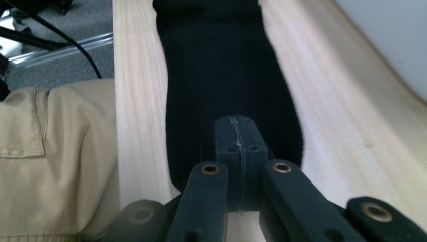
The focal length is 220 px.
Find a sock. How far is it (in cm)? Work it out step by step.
Location: (217, 61)
Edges: (168, 95), (285, 84)
Apparent span = √((285 − 168)² + (95 − 84)²) = 118 px
Real span ≈ 8.4 cm
Depth = focal length × real span / apparent span = 220 × 8.4 / 118 = 15.7 cm
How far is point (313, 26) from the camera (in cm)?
18.2
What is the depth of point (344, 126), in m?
0.137
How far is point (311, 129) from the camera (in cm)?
13.7
